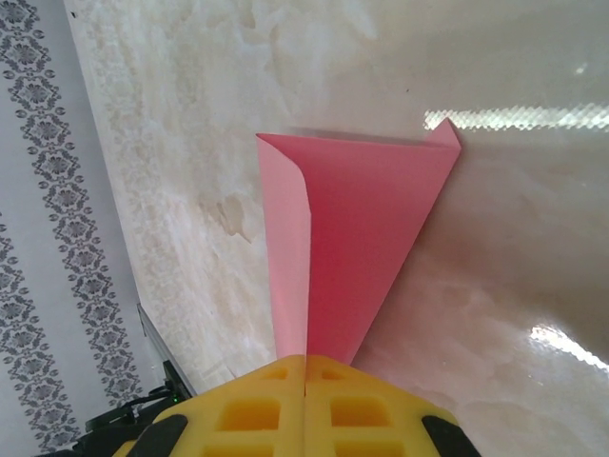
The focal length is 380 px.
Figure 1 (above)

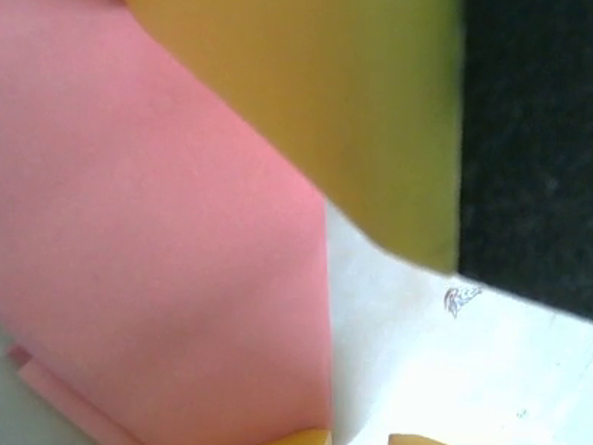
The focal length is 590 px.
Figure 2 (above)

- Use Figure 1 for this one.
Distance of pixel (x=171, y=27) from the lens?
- 0.229 m.
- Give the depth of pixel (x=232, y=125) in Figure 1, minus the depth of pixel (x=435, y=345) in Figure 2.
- 0.089 m.
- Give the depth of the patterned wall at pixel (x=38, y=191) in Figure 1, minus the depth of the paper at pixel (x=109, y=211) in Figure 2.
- 0.565 m.
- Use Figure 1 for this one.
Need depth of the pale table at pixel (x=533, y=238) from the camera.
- 0.085 m.
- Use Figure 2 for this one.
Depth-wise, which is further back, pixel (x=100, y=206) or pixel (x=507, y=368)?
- Pixel (x=507, y=368).
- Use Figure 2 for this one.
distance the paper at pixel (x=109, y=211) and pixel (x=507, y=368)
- 0.100 m.
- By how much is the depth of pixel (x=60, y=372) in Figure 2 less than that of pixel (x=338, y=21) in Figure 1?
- 0.054 m.
